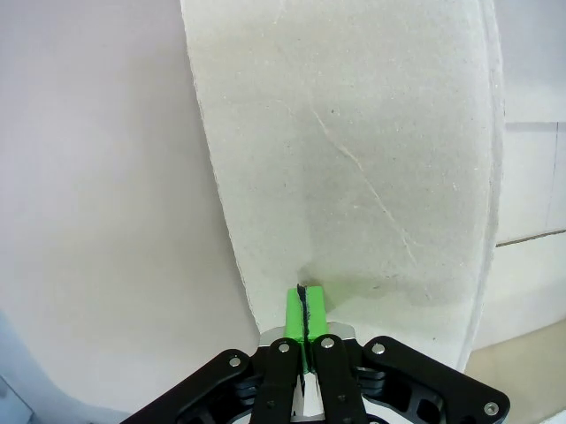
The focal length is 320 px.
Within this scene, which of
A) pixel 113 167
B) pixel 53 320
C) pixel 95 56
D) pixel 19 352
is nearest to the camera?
pixel 95 56

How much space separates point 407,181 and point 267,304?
94 millimetres

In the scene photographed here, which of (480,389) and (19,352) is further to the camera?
(19,352)

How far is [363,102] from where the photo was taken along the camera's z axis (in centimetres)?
11.3

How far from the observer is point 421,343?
151 mm

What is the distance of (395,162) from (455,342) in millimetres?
105

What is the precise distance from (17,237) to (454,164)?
0.35m

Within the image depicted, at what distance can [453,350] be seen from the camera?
148mm

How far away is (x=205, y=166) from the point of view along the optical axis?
200mm

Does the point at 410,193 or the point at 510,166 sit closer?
the point at 410,193

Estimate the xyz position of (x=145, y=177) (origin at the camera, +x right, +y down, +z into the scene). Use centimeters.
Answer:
(-9.3, -2.7, 20.5)

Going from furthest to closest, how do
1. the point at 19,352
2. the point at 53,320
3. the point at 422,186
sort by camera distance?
the point at 19,352
the point at 53,320
the point at 422,186

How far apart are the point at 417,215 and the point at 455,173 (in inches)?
0.93

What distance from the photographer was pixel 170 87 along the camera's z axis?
180 mm

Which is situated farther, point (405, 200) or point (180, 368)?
point (180, 368)

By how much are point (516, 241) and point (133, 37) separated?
314 mm

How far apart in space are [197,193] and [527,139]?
0.772 feet

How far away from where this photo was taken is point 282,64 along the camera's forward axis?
11.3 cm

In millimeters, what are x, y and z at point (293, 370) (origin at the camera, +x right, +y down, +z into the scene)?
(4, 47, 90)

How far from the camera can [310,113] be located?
11.9 cm

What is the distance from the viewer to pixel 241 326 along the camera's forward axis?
0.26 meters

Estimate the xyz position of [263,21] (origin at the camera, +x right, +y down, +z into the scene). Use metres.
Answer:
(-0.007, -0.075, 0.107)

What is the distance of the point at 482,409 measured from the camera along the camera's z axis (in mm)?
62
